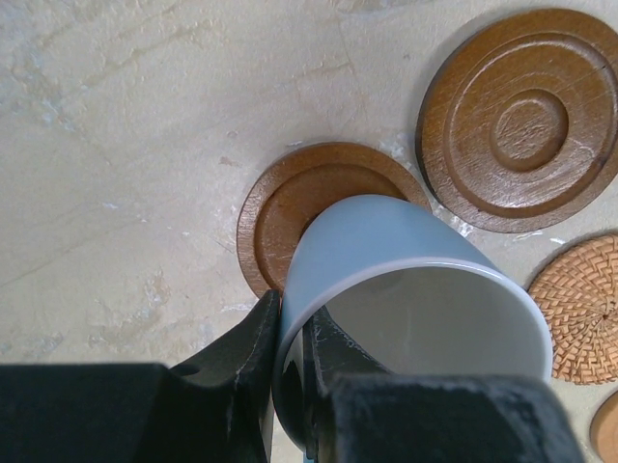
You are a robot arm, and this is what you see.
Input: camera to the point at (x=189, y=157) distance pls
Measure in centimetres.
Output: 20.1 cm
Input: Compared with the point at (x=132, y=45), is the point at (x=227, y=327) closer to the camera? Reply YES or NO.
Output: NO
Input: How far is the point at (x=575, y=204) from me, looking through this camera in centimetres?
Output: 20.2 cm
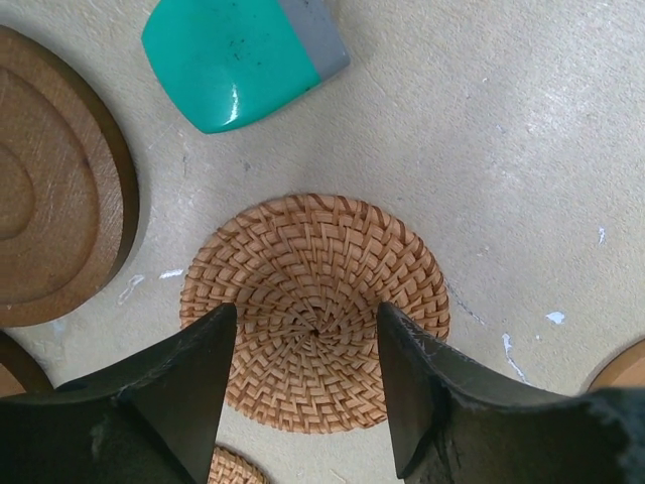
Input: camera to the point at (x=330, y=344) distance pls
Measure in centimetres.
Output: 16.0 cm
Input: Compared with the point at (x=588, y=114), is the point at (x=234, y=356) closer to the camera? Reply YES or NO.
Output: NO
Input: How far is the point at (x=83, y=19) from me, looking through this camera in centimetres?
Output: 12.7 cm
